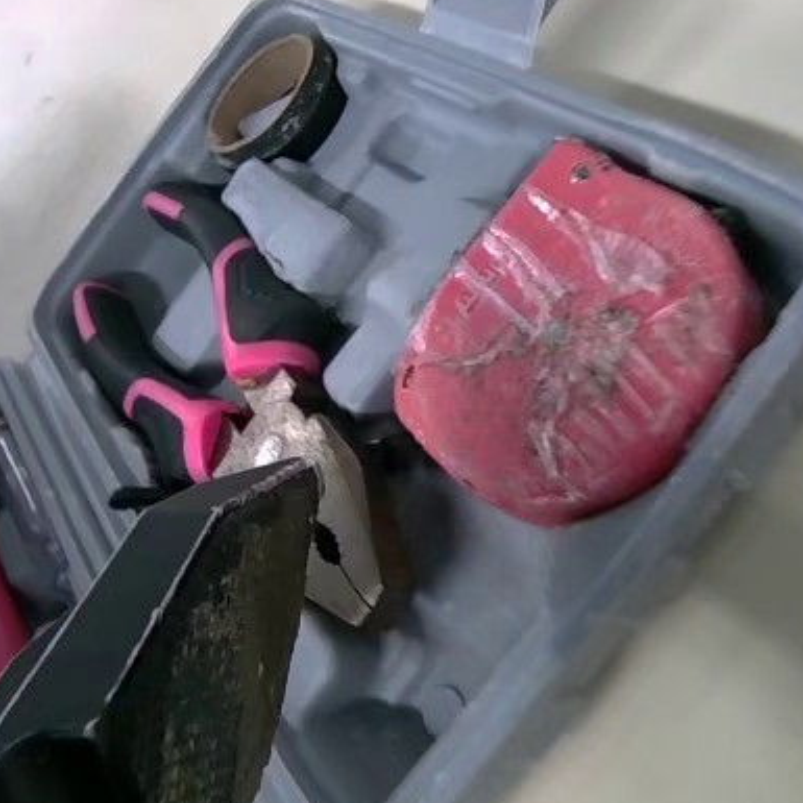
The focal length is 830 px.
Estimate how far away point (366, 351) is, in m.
0.162
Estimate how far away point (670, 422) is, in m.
0.115
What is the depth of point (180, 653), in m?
0.063
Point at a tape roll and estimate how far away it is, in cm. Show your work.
Location: (278, 109)
Edge pixels: (222, 164), (333, 53)
Apparent size = √((333 − 222)² + (164 − 53)²) = 157 px
True size ≈ 4.0 cm
Depth = focal length × true size ÷ apparent size = 830 × 4.0 ÷ 157 = 21.1 cm
